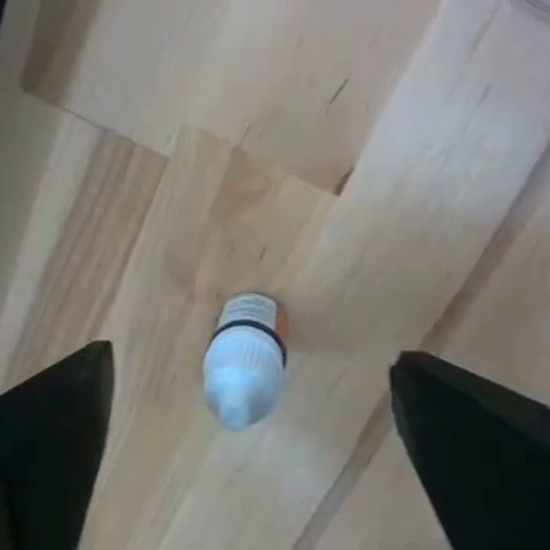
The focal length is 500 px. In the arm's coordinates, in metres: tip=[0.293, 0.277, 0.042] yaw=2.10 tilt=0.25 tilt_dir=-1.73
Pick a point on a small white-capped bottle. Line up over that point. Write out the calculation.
Small white-capped bottle: at (245, 356)
Going straight down, the gripper lands at: (257, 366)
Gap right in the image ≈ -0.002 m
Gap up in the image ≈ 0.004 m
Image right, in the arm's axes = (cos(yaw), sin(yaw)) = (cos(2.10), sin(2.10)) = (-0.505, 0.863)
Image up, in the arm's axes = (-sin(yaw), cos(yaw)) = (-0.863, -0.505)
Move = gap right × image right + gap up × image up = -0.002 × (-0.505, 0.863) + 0.004 × (-0.863, -0.505) = (-0.002, -0.004) m
Goal = tip + move = (0.293, 0.277) + (-0.002, -0.004) = (0.291, 0.273) m
Length of the move = √((-0.002)² + (-0.004)²) = 0.004 m
Lined up to begin with (within 0.02 m)? 0.004 < 0.02, so yes
